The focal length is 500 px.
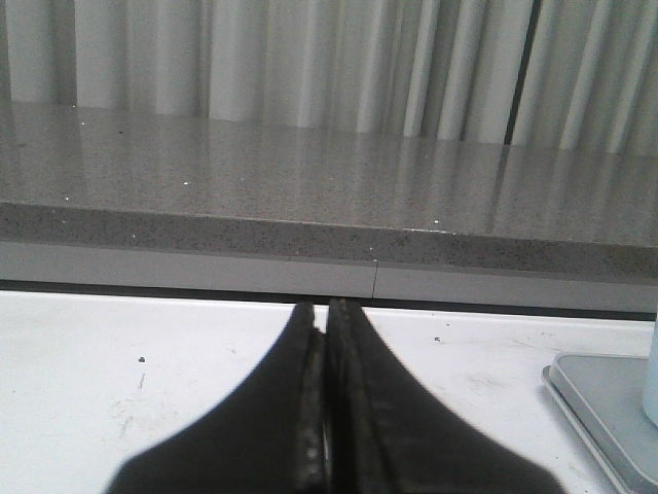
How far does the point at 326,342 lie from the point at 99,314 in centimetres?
45.0

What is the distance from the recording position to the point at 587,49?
3.637 ft

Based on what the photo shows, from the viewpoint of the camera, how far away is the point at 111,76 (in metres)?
1.021

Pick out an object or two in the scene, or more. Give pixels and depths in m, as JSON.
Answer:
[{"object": "scale", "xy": [607, 408], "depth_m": 0.374}]

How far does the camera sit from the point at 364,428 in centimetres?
7.0

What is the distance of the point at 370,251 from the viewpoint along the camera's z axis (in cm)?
53.8

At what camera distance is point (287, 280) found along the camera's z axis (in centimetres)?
55.2

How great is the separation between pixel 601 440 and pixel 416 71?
76.1 centimetres

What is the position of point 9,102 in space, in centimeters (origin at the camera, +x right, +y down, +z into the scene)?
(-64.5, -24.5, 102.5)

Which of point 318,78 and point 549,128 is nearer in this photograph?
point 318,78

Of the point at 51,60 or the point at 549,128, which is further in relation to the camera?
the point at 549,128

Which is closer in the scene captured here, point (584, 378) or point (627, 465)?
point (627, 465)

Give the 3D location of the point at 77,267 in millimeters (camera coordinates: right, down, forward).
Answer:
(-262, 45, 529)

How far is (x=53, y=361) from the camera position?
423 millimetres

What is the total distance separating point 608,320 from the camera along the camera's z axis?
0.587 metres

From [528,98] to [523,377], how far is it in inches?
32.78

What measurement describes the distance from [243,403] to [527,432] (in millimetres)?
385

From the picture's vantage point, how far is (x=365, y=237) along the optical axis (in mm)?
531
